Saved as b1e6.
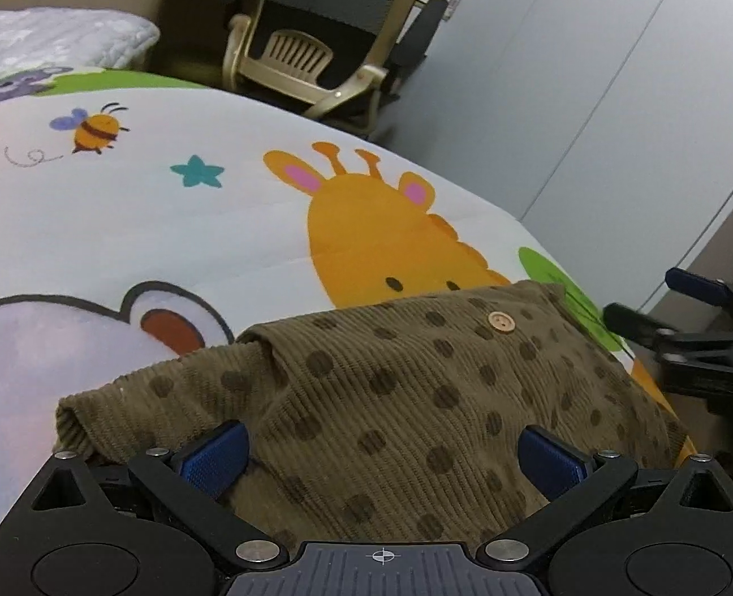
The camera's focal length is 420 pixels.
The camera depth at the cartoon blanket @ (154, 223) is 248 mm.
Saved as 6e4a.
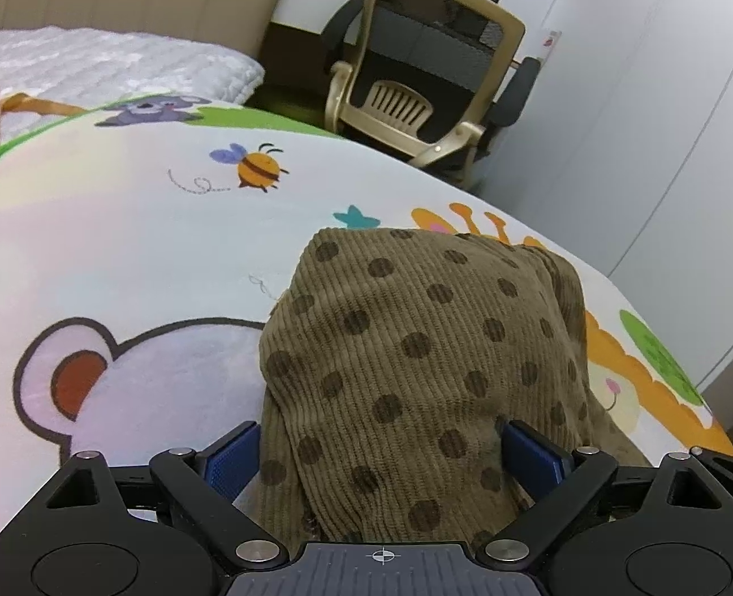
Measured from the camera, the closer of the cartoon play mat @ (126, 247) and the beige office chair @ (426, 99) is the cartoon play mat.
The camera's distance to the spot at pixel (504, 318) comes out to 150 mm.
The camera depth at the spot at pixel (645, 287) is 849 mm.
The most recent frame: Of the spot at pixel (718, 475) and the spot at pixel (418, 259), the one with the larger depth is the spot at pixel (418, 259).
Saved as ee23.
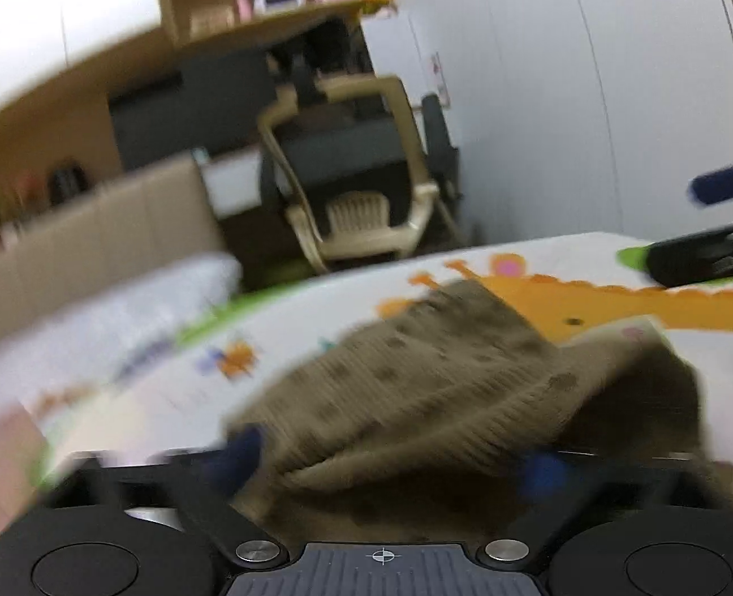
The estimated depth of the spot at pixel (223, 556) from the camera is 60 mm.
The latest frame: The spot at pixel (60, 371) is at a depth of 659 mm.
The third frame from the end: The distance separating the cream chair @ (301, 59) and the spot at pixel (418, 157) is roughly 545 mm.
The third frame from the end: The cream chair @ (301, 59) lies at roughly 1020 mm from the camera.
